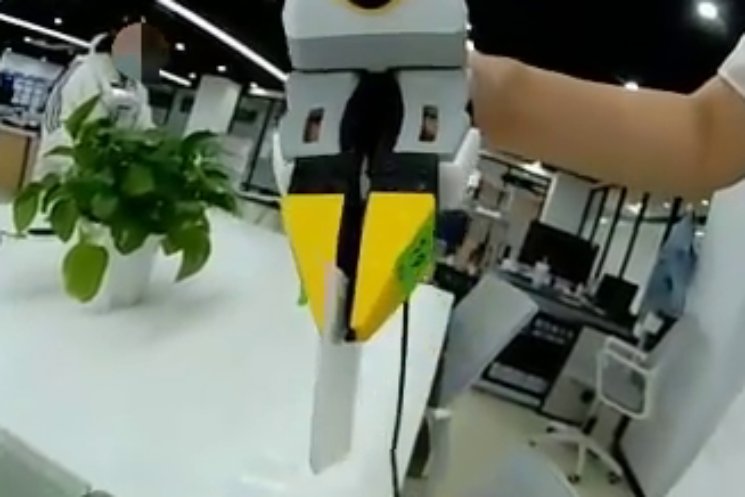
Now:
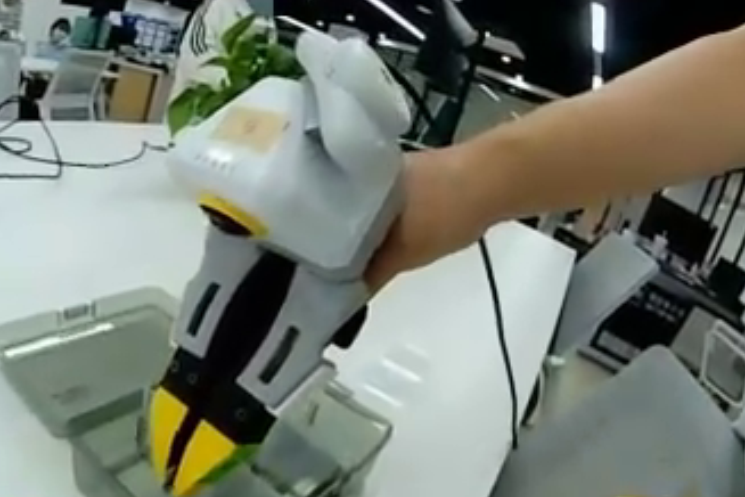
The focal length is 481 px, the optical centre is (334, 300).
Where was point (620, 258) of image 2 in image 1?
[499, 300]
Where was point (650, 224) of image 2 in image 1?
[530, 251]
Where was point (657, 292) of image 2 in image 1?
[543, 319]
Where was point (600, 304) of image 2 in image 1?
[483, 349]
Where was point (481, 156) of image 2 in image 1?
moved
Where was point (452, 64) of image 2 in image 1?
hidden
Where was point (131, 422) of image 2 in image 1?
out of view
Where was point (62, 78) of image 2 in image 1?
out of view
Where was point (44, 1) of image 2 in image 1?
out of view
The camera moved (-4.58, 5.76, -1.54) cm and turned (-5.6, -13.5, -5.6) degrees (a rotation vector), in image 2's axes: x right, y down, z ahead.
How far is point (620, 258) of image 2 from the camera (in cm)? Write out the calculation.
Same point in image 1: (499, 300)
Lens distortion: too large to triangulate
Depth ~ 116.6 cm
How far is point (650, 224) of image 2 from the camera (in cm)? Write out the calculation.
Same point in image 1: (530, 251)
Lens distortion: too large to triangulate
Depth ~ 284.6 cm
